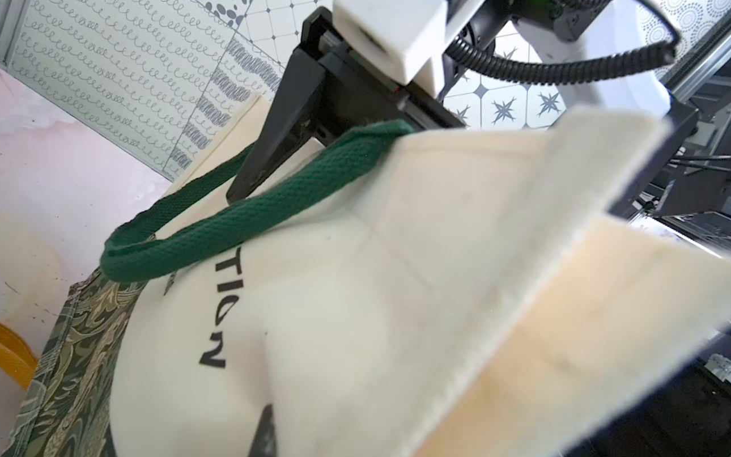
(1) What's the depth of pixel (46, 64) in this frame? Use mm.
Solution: 580mm
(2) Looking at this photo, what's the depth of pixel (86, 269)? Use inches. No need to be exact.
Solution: 15in
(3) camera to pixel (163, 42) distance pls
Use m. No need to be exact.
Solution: 0.60m
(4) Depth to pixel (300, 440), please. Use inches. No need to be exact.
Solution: 3in
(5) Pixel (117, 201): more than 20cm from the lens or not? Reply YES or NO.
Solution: YES
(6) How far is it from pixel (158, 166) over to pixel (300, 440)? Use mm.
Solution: 747mm
